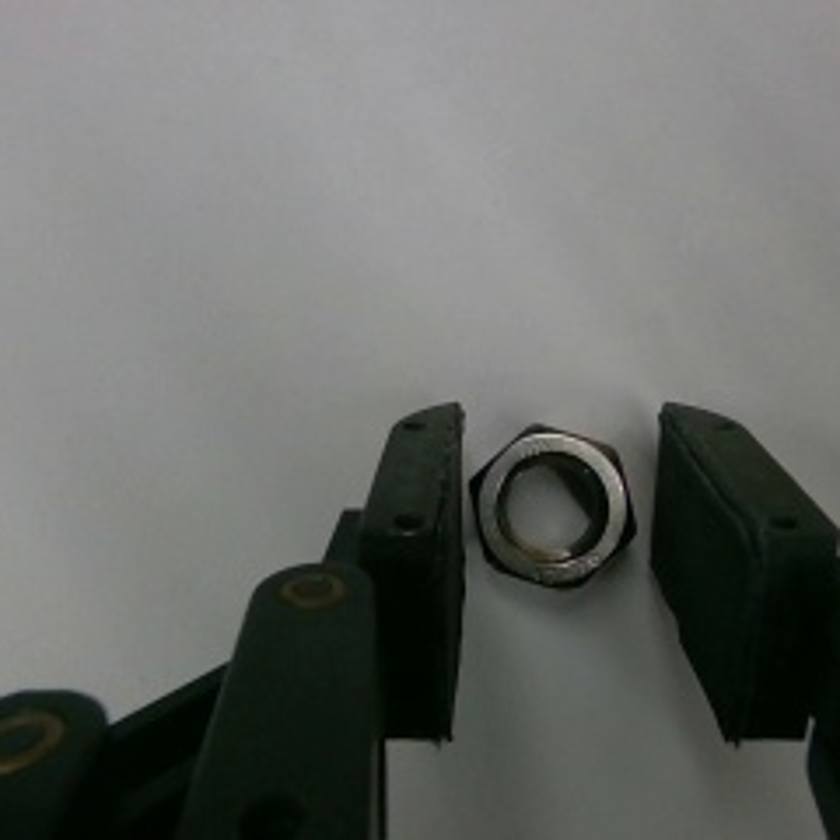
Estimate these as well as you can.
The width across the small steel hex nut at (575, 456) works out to 19 mm.
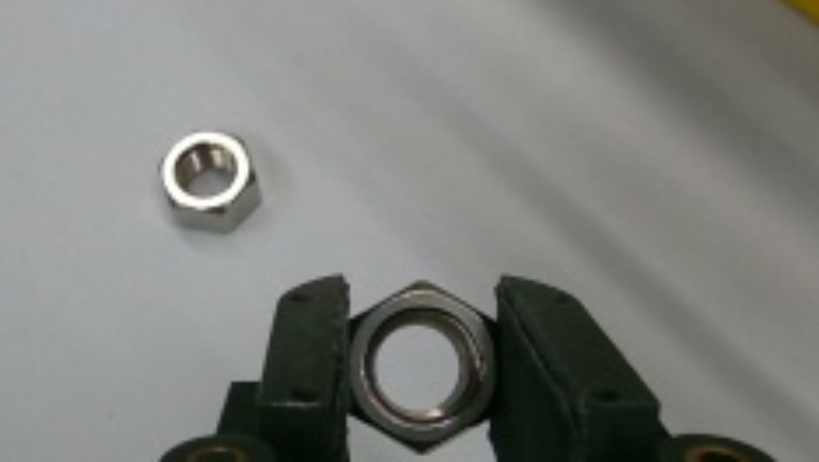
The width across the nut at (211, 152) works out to 22 mm.
